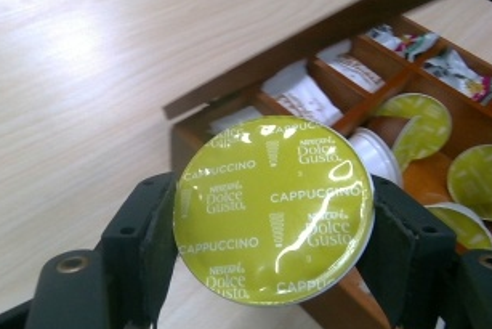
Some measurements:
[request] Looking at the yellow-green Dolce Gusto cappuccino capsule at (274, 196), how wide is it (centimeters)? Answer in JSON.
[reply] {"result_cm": 4.7}
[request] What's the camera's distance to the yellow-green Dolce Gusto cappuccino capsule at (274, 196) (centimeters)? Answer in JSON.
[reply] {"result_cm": 8.1}
